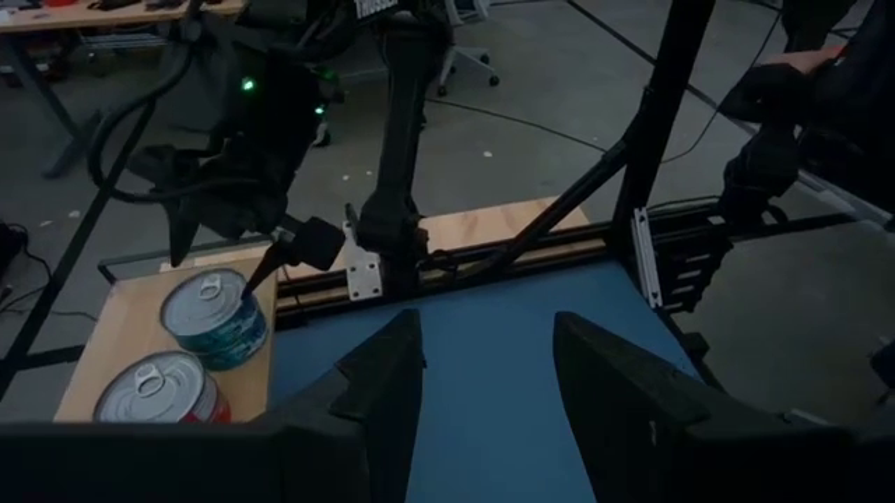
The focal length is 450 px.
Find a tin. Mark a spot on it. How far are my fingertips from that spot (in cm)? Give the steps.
Where the fingertips would meet: pixel (492, 334), depth ≈ 11.0 cm
Tin: pixel (162, 390), depth ≈ 37.1 cm
Ahead = object depth − fingertip depth = 37.1 − 11.0 = 26.1 cm
Right of the fingertips ≈ -24.8 cm
Down from the fingertips ≈ 9.3 cm
Distance = √(ahead² + right² + down²) = √(26.1² + (-24.8)² + 9.3²) = 37.2 cm
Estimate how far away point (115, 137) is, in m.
2.772
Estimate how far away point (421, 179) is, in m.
2.421
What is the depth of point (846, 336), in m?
1.632
